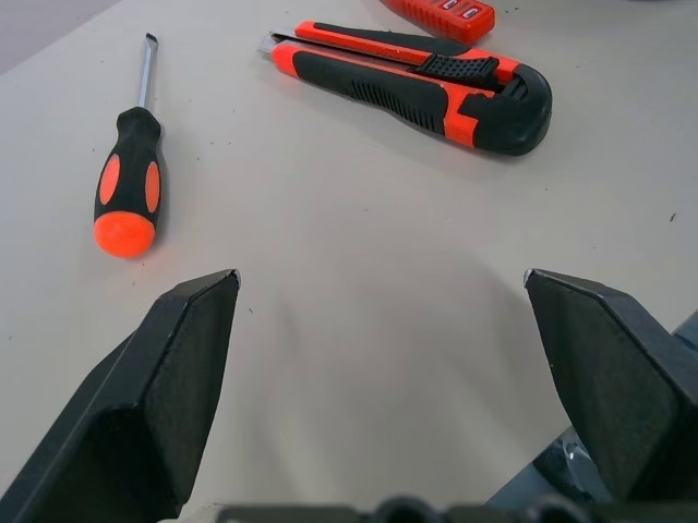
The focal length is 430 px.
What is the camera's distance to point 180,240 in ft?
0.563

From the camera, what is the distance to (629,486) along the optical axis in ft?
0.217

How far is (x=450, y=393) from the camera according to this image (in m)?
0.114

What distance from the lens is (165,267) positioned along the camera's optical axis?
0.167m

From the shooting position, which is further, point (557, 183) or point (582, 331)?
point (557, 183)

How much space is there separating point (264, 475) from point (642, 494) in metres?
0.087

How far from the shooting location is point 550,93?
5.80 inches

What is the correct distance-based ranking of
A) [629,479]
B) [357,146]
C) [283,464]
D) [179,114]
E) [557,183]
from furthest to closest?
[179,114]
[357,146]
[557,183]
[283,464]
[629,479]

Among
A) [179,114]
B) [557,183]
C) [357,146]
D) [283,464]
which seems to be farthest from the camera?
[179,114]

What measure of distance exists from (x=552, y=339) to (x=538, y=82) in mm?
100

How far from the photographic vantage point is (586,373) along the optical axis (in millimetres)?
77

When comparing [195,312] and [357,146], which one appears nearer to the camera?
[195,312]

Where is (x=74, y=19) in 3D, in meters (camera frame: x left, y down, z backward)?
(0.197, -0.175, -0.306)

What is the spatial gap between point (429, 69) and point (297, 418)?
0.138 meters

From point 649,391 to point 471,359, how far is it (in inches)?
2.25

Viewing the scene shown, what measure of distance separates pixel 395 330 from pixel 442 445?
3.3 cm

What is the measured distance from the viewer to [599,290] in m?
0.078

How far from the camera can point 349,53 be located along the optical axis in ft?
0.637

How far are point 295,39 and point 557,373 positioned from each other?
0.199 meters

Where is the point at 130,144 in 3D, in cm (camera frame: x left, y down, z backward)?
(9.4, -5.1, -18.4)

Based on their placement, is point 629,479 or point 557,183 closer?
point 629,479

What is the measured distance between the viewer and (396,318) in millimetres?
128

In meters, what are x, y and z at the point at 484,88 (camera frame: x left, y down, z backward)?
(-0.051, -0.066, -0.161)
